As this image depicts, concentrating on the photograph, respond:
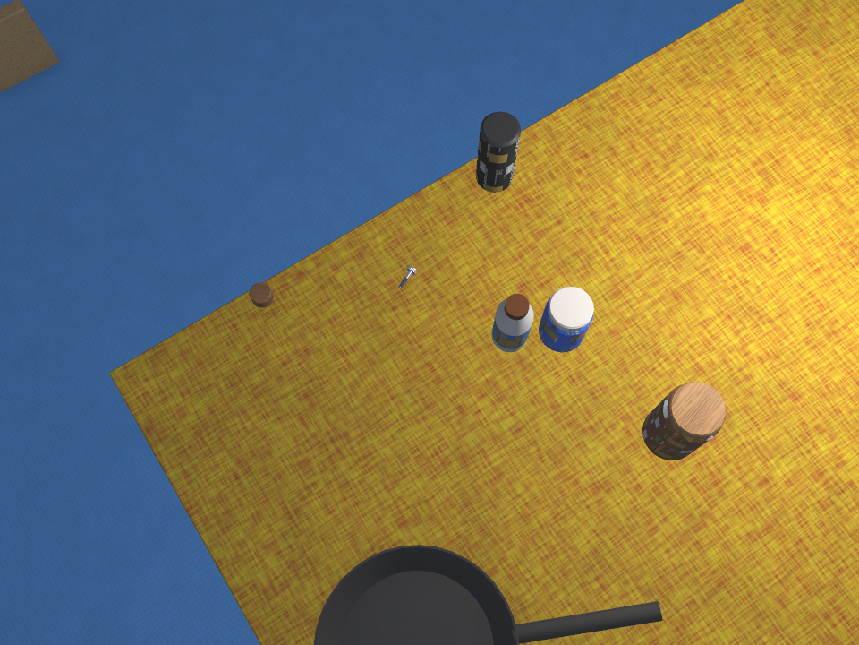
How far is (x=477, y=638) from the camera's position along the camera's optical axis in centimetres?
110.4

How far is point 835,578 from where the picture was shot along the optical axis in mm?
1129

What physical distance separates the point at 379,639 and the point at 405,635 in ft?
0.103

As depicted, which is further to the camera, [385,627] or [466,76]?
[466,76]

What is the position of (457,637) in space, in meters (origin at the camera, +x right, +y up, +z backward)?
(0.034, -0.380, -1.104)

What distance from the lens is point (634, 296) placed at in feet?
4.106

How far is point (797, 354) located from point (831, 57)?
47.9 cm

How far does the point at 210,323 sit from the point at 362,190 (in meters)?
1.090

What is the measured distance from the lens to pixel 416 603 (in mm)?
1117

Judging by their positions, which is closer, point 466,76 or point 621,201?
point 621,201

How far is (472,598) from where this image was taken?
1.119m

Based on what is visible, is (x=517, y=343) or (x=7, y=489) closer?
(x=517, y=343)

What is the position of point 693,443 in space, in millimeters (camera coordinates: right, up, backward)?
(310, -142, -1072)

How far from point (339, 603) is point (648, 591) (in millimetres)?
378

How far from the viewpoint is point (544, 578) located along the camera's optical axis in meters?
1.130

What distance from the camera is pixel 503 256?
1272mm

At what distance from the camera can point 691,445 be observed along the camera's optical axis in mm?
1082

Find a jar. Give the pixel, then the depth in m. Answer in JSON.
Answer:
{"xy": [565, 319], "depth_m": 1.137}
